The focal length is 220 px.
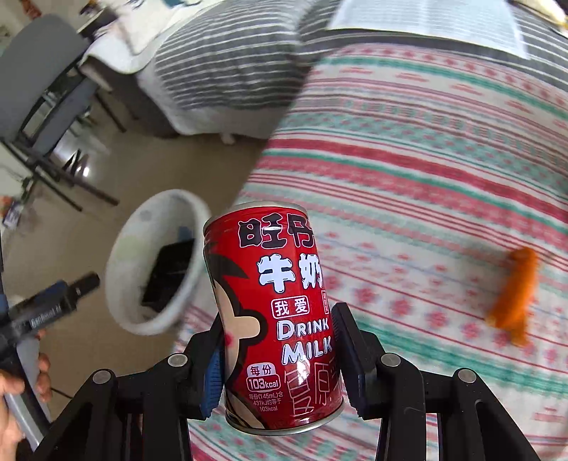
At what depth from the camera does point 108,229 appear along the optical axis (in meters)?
0.812

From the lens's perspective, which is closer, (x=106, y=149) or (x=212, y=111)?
(x=212, y=111)

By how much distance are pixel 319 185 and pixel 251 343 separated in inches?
6.07

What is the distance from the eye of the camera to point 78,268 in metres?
0.790

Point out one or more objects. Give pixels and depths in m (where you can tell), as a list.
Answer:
- bucket (124,270): 0.298 m
- orange scrap (515,301)
- red milk can (277,312): 0.086 m
- tray (170,273)

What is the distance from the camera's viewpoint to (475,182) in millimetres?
158

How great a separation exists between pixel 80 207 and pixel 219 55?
1.197 m

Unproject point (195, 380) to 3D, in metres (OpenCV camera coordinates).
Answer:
(-0.029, 0.049, 0.066)

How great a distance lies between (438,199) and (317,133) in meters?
0.136

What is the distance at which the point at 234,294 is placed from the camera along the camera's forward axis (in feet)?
0.297

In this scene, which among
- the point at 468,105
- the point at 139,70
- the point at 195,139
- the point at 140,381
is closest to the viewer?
the point at 140,381

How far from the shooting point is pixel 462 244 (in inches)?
5.75

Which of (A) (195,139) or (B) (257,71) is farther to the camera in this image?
(A) (195,139)

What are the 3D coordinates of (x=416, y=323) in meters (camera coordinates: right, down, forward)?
(0.090, 0.060, 0.137)

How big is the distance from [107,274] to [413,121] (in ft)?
1.397

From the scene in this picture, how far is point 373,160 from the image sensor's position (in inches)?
7.81

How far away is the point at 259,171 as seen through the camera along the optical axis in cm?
24.0

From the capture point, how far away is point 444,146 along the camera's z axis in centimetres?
18.1
